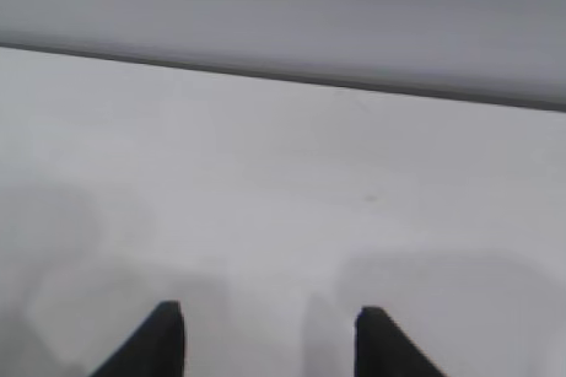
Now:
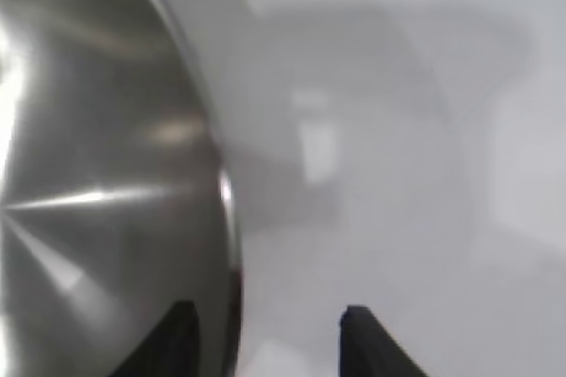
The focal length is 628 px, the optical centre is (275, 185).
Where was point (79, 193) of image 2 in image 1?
out of view
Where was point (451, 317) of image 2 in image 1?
out of view
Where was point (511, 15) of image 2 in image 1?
out of view
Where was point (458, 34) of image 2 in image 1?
out of view
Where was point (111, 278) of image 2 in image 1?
out of view
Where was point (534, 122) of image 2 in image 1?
out of view
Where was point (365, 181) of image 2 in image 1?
out of view
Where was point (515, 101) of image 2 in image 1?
out of view
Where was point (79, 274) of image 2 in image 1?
out of view
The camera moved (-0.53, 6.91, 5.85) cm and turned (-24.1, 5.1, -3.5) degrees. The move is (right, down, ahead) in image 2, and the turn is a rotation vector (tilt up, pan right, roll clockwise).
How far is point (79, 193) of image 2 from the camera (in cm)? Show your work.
In image 1: out of view, so can't triangulate
Estimated depth ≈ 18.3 cm
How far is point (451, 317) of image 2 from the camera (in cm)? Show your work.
In image 1: out of view, so can't triangulate
Estimated depth ≈ 16.9 cm
